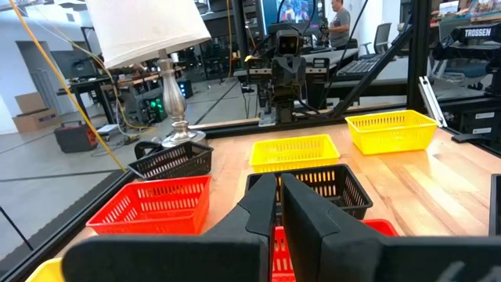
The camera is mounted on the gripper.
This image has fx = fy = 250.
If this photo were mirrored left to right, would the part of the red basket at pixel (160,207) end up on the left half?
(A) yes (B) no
(B)
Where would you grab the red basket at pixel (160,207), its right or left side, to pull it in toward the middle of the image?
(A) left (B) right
(B)
